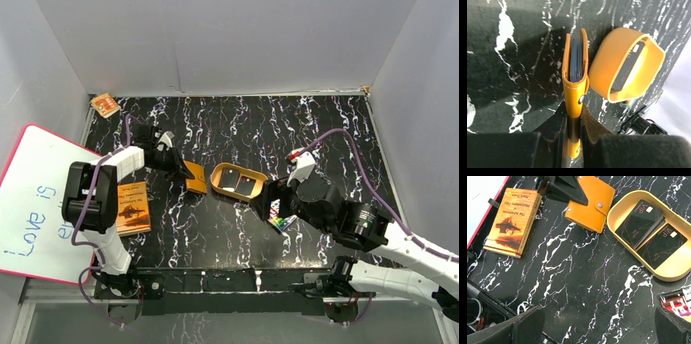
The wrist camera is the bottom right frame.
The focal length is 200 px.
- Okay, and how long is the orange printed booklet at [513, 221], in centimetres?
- 18cm
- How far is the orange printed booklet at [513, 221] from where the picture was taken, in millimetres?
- 497mm
